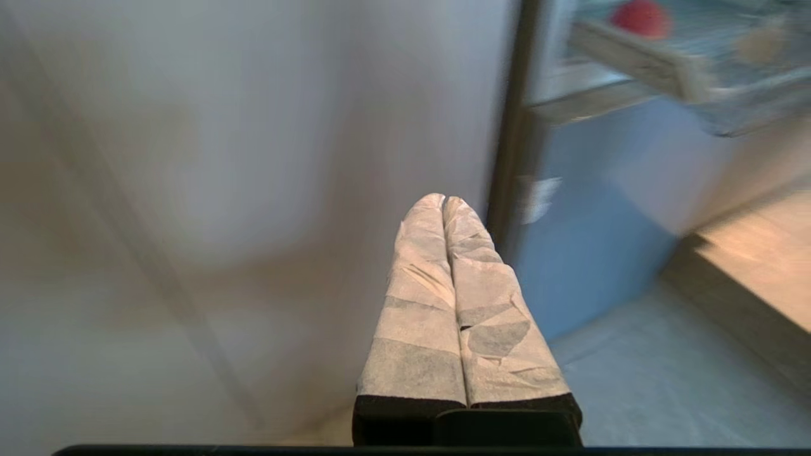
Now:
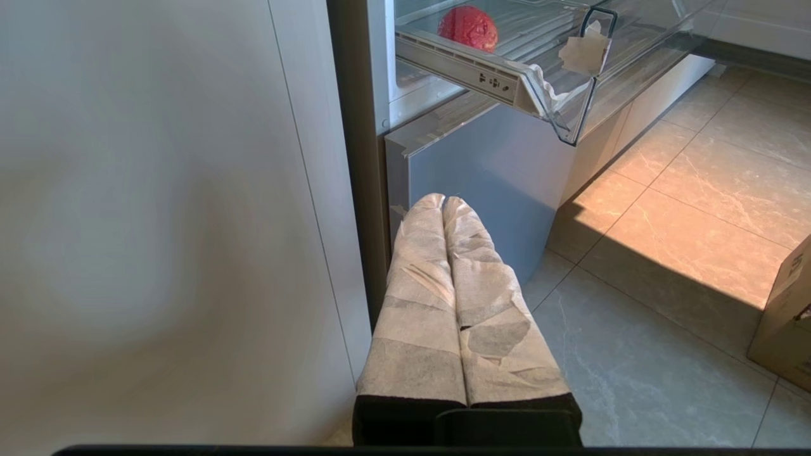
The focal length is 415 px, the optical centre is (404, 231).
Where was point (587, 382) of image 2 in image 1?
[671, 417]
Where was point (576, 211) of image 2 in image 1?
[701, 244]
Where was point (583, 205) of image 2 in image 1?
[710, 240]
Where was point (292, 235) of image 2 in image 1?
[433, 181]
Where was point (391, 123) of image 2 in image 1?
[538, 98]
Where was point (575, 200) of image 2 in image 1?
[702, 233]
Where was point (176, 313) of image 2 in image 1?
[334, 217]
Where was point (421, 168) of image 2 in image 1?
[560, 143]
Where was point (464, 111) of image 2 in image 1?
[615, 100]
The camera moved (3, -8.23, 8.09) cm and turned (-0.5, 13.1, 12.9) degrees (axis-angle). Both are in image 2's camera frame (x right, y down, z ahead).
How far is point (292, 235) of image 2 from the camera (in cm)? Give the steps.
Match in image 1: (433, 181)
Lens distortion: small
Without the rotation = (433, 181) rotated by (0.5, -13.1, -12.9) degrees = (326, 182)
Parallax in y = 182 - 235 = -53 px
Pixels from centre = 182 - 231 = -49 px
Depth = (focal length * move down - pixels from centre * move ahead) / parallax = (415 * (-8.23) - (-49) * 8.09) / (-53) = (-3415.45 - (-396.41)) / (-53) = -3019.04 / (-53) = 57.0 cm
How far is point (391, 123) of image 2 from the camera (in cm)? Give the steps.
Match in image 1: (538, 98)
Lens distortion: small
Without the rotation = (538, 98) rotated by (0.5, -13.1, -12.9) degrees = (408, 84)
Parallax in y = 84 - 123 = -39 px
Pixels from centre = 84 - 231 = -147 px
Depth = (focal length * move down - pixels from centre * move ahead) / parallax = (415 * (-8.23) - (-147) * 8.09) / (-39) = (-3415.45 - (-1189.23)) / (-39) = -2226.22 / (-39) = 57.1 cm
